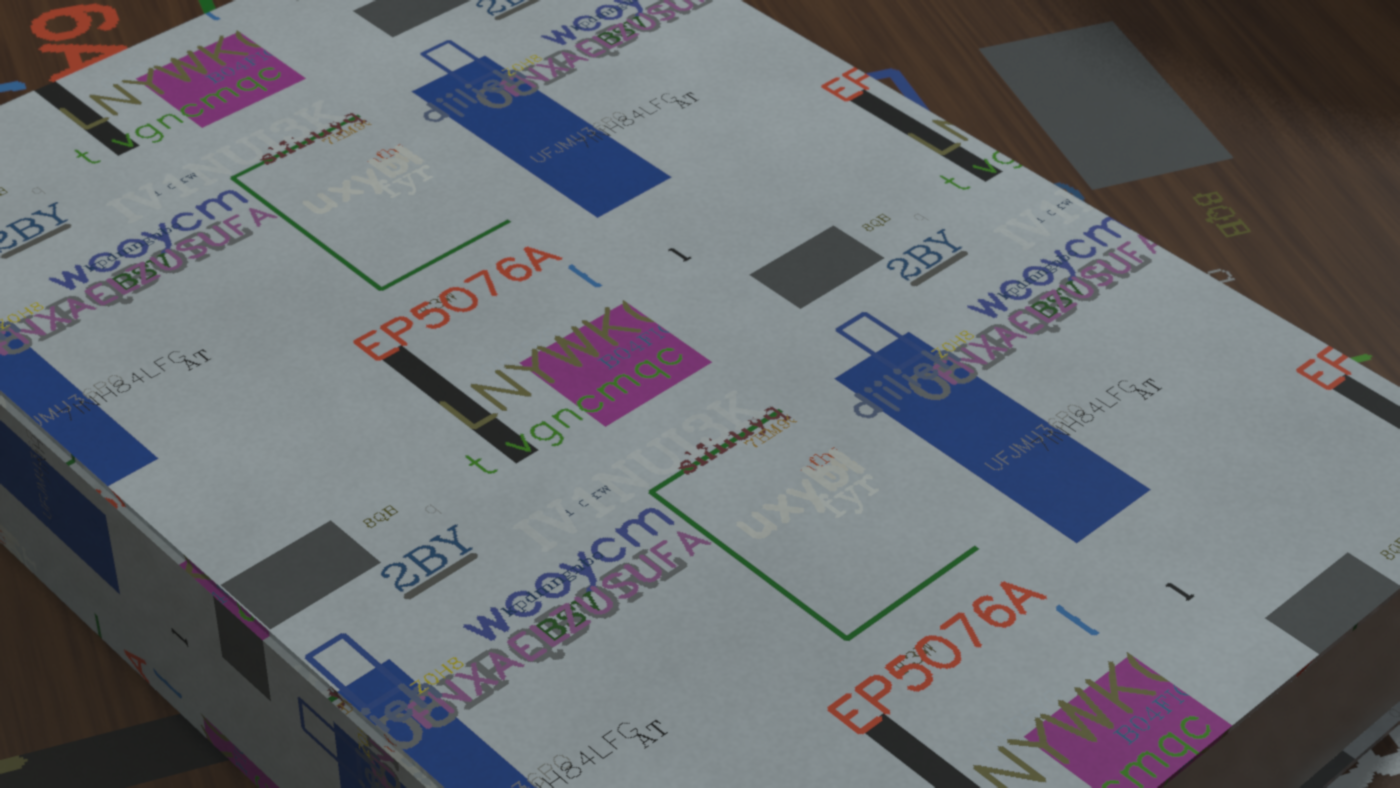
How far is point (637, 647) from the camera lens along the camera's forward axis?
1.031 ft

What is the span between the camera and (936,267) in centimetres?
37.0

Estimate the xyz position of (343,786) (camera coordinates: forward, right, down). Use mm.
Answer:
(318, -43, 47)

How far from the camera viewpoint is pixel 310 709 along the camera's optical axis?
314 mm

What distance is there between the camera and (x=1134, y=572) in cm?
32.5

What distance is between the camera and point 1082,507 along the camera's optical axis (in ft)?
1.094

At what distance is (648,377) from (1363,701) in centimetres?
10.2

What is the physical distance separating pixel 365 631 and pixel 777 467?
0.058 metres

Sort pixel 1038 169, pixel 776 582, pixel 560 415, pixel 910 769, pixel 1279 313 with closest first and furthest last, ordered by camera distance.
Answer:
pixel 910 769 → pixel 776 582 → pixel 560 415 → pixel 1279 313 → pixel 1038 169

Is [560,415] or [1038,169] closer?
[560,415]

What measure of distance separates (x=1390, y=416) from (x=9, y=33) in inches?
9.95

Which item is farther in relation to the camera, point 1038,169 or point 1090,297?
point 1038,169

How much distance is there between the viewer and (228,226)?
14.72 inches

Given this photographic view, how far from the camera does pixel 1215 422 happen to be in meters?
0.346

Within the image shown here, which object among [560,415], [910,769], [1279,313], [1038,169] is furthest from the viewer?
[1038,169]

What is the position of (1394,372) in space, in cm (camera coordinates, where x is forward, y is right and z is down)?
(40.5, 10.6, -0.3)

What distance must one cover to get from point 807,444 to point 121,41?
0.183 meters

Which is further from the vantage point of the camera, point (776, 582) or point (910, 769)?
point (776, 582)

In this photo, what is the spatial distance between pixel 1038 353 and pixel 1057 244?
2.4 cm

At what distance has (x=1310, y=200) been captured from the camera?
1.434 feet

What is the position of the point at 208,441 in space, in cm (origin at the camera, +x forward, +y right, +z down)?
(34.0, -6.3, 0.6)

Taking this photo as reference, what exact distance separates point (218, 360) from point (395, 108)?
0.200 feet

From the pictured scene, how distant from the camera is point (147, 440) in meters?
0.340
